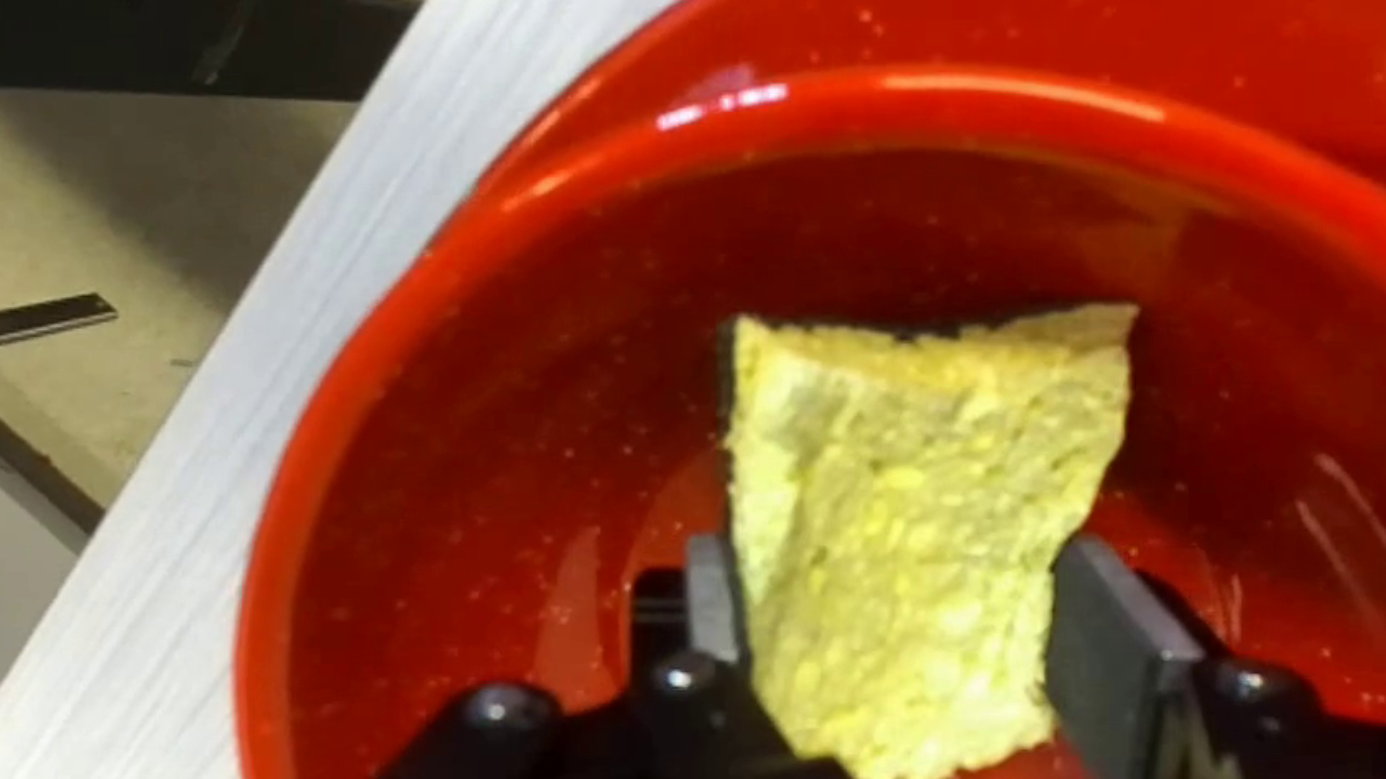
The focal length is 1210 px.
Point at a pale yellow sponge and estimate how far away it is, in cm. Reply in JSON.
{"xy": [921, 444], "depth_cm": 15.5}
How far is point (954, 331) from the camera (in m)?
0.160
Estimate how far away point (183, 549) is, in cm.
21.9
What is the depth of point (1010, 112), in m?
0.118
